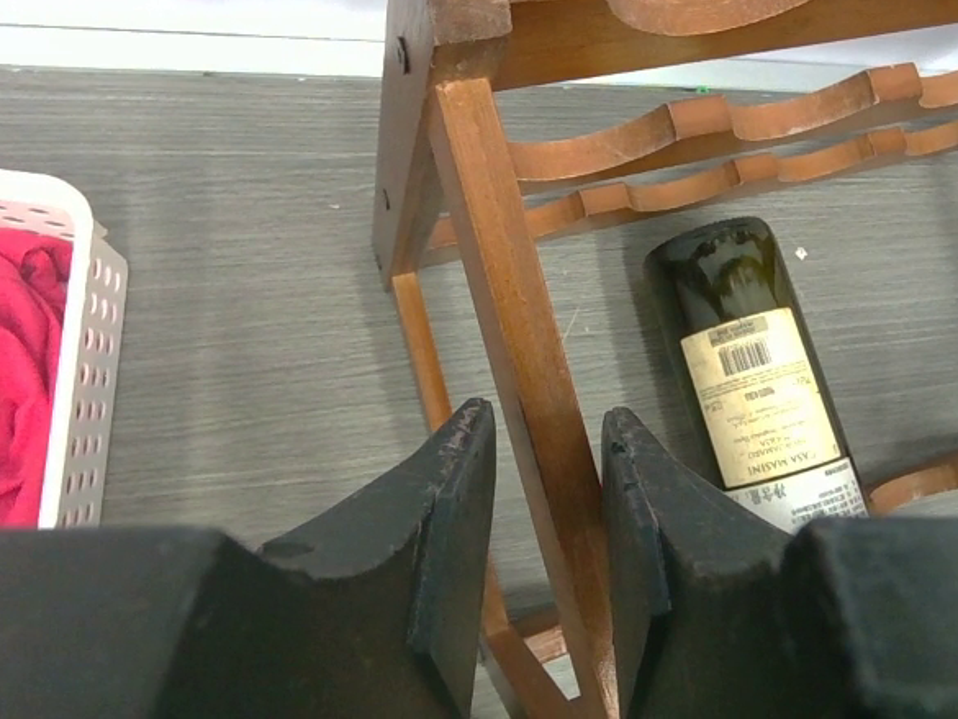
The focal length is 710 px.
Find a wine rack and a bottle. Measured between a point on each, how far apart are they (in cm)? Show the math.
Wine rack: at (515, 13), depth ≈ 14.1 cm
Bottle: at (742, 351), depth ≈ 34.6 cm
Difference across the image ≈ 12.4 cm
Depth difference = 34.6 - 14.1 = 20.5 cm
Distance = √(difference across the image² + depth difference²) = √(12.4² + 20.5²) = 24.0 cm
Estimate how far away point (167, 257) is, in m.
0.351
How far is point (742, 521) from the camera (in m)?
0.082
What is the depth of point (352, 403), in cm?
36.7
